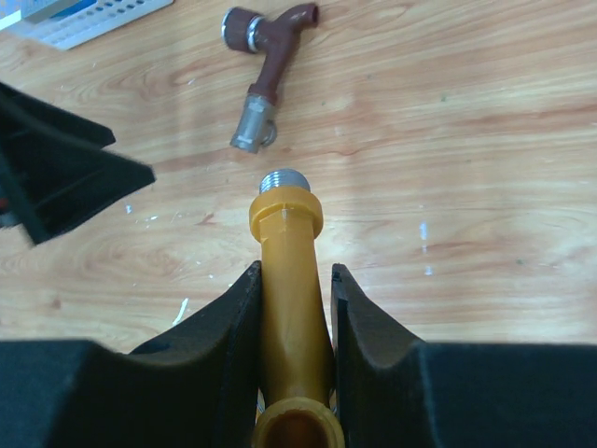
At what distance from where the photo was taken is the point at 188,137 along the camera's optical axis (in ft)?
1.406

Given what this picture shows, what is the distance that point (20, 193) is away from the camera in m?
0.217

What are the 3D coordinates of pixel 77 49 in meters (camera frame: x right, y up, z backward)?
(-0.281, 0.222, -0.521)

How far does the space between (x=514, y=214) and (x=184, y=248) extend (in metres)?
0.313

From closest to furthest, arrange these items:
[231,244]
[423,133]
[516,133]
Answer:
1. [516,133]
2. [423,133]
3. [231,244]

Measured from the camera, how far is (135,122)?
467 millimetres

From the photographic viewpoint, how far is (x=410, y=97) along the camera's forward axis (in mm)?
320

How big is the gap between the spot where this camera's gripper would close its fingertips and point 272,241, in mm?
22

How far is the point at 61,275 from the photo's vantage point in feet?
1.707

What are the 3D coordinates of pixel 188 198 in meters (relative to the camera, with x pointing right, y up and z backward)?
(-0.114, 0.027, -0.426)

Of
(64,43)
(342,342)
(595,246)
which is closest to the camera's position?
(342,342)

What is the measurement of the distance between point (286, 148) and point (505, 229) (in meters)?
0.197

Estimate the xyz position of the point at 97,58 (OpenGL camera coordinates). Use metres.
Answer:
(-0.247, 0.204, -0.502)

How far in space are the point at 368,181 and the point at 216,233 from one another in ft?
0.539

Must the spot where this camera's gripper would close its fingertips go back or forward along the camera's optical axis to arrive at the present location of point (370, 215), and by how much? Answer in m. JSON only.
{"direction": "forward", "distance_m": 0.183}

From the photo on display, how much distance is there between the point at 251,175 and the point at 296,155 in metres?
0.051

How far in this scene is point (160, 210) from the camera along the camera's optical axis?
0.443 m

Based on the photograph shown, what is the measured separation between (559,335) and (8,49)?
759 mm

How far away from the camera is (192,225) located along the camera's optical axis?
42.2cm

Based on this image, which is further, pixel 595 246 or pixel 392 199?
pixel 392 199

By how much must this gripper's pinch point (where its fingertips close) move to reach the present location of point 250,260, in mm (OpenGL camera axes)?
(-47, -16, -237)

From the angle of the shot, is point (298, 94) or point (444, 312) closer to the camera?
point (444, 312)

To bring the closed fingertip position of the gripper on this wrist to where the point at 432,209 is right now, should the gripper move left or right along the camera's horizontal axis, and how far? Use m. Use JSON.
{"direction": "right", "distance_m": 0.103}

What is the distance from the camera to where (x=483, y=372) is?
0.033 meters

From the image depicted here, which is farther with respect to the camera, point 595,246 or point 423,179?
point 423,179

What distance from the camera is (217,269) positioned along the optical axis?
1.325 ft

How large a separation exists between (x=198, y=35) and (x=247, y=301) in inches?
15.78
